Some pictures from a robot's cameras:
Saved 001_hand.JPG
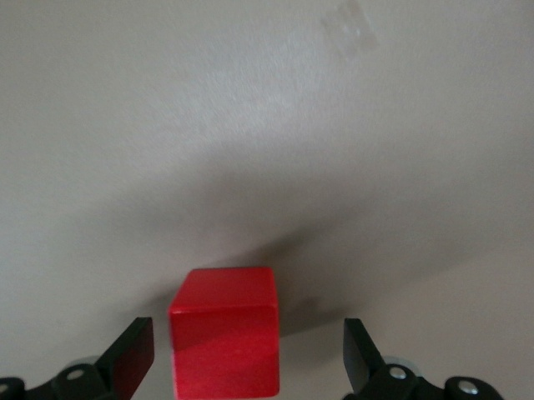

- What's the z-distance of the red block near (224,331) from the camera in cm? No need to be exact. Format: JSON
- {"estimate_cm": 14}
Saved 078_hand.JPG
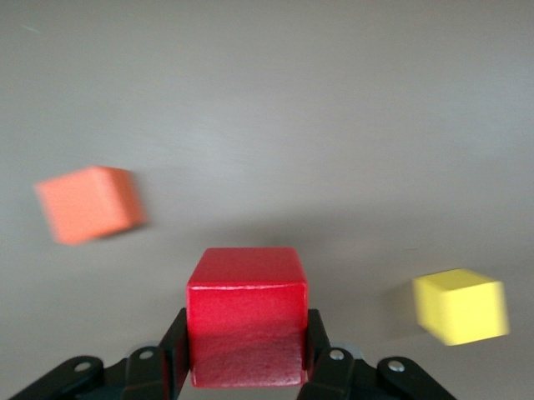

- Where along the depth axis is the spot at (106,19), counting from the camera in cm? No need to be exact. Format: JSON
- {"estimate_cm": 28}
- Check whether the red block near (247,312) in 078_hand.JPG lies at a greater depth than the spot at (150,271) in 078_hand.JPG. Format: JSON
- {"estimate": false}
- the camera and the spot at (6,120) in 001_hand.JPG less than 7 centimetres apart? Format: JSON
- {"estimate": false}
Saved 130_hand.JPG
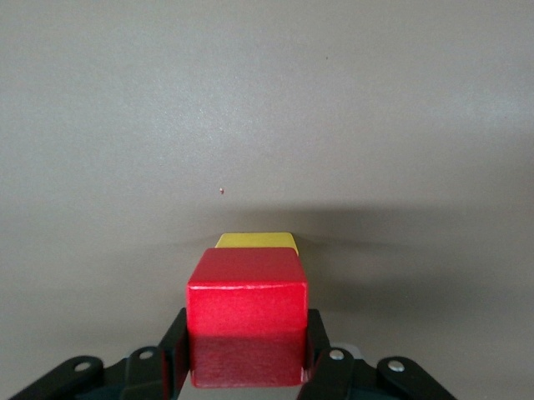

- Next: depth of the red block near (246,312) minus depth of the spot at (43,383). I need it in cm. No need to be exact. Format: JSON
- {"estimate_cm": 3}
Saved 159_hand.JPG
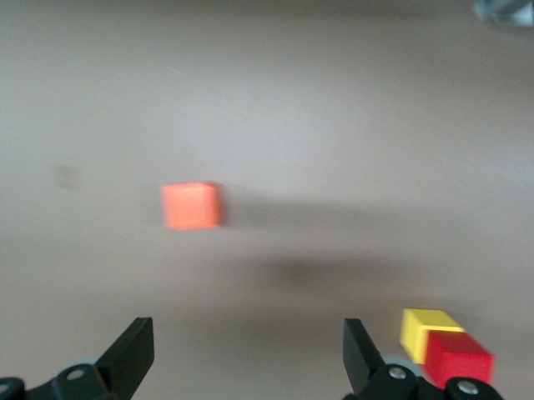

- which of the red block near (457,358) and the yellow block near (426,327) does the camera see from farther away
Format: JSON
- {"estimate": "yellow block"}
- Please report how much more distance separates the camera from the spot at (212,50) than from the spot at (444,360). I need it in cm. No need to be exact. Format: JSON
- {"estimate_cm": 7}
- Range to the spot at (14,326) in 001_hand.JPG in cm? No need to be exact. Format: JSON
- {"estimate_cm": 19}
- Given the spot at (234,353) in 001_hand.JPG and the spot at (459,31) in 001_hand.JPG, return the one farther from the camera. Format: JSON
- {"estimate": "spot at (459,31) in 001_hand.JPG"}
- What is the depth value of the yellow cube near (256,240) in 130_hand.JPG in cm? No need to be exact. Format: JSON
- {"estimate_cm": 21}
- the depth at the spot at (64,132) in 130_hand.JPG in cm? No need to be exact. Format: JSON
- {"estimate_cm": 22}
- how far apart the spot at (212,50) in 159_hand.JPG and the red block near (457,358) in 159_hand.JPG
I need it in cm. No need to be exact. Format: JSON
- {"estimate_cm": 43}
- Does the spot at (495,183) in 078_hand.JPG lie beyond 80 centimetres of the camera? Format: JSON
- {"estimate": false}
